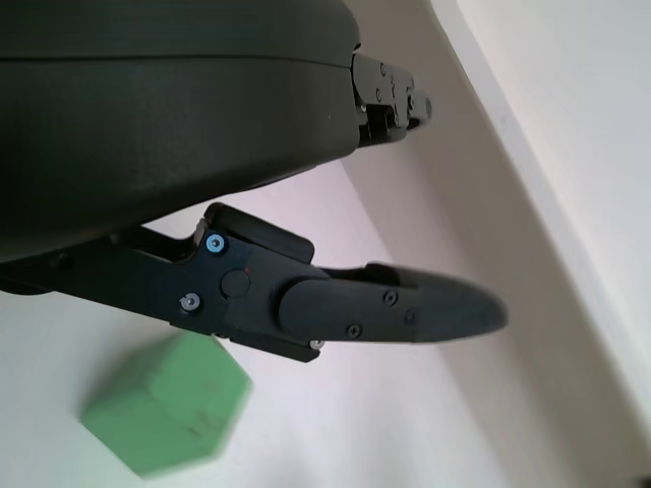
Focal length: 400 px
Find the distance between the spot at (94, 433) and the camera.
Around 6in

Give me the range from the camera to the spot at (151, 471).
Around 7in

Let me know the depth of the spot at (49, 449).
Around 6in

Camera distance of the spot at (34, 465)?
Around 6in

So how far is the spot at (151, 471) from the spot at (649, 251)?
Around 23in

